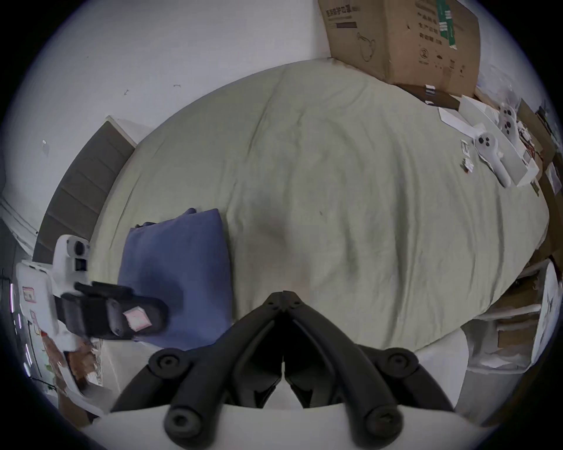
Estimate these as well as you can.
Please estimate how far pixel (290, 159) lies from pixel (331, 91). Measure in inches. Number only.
11.6
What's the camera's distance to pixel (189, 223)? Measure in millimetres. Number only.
186
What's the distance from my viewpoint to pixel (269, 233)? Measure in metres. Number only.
0.202
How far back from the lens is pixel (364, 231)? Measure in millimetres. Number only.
170
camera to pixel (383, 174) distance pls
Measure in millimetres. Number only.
193
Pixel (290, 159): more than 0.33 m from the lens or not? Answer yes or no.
No.
